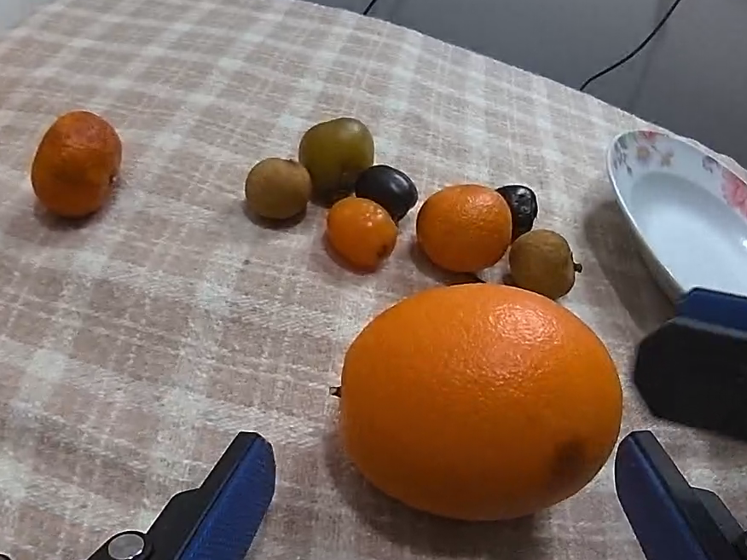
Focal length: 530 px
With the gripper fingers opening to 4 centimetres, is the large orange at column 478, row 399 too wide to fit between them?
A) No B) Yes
B) Yes

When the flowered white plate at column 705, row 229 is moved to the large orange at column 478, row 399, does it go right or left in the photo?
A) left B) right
A) left

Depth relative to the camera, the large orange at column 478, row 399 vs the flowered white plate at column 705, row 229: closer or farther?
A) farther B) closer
B) closer

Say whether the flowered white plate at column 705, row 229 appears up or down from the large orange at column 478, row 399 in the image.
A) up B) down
A) up

